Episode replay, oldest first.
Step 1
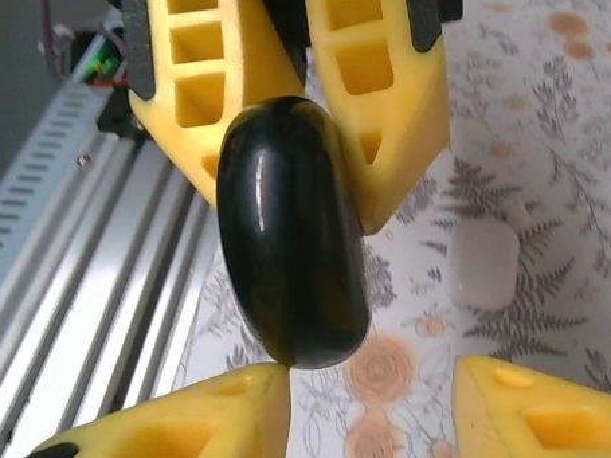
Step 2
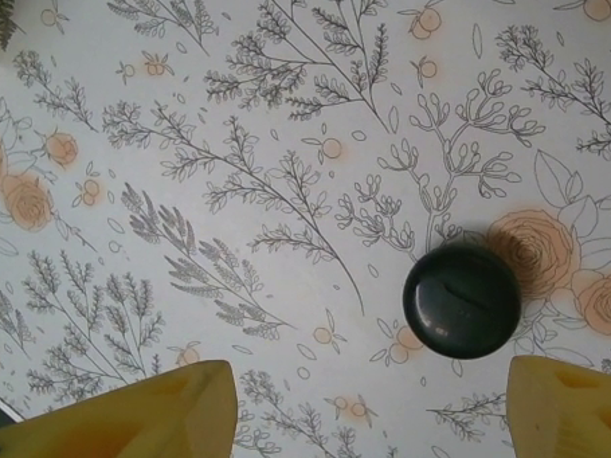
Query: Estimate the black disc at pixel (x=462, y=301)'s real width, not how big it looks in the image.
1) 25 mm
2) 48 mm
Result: 2)
